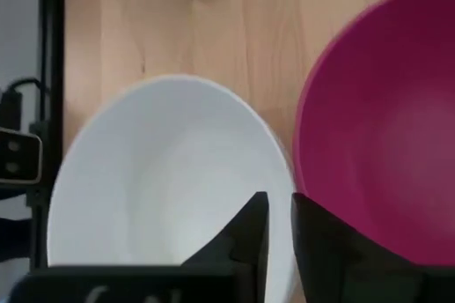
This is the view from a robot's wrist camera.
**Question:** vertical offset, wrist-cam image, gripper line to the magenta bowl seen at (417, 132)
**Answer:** 0.8 cm up

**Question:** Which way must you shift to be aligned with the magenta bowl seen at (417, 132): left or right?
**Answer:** Right

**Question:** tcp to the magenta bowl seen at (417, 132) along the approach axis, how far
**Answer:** About 7.8 cm

